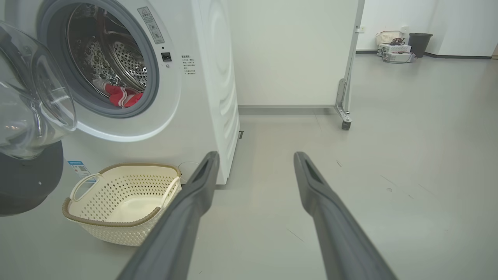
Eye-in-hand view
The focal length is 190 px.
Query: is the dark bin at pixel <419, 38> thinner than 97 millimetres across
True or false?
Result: False.
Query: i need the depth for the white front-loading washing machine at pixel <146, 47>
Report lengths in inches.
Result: I'd estimate 18.1 inches.
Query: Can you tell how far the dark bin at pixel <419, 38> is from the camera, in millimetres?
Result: Roughly 2264 millimetres from the viewpoint.
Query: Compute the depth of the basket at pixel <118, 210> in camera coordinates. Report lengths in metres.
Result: 0.646 metres.
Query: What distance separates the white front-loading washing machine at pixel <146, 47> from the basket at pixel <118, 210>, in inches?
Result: Somewhere around 20.6 inches.
